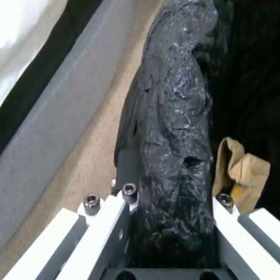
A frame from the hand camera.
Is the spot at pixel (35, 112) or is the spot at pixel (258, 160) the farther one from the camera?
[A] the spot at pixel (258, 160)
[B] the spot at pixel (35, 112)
[B]
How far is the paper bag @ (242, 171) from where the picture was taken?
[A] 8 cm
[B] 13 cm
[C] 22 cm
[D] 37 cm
[C]
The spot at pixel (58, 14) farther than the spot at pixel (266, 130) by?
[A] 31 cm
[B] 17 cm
[B]
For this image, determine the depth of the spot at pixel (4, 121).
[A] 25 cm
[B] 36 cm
[B]
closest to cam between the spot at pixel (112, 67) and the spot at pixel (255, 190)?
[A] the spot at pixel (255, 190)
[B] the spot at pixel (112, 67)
[A]
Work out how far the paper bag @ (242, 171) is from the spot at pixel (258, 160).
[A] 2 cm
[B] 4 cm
[A]
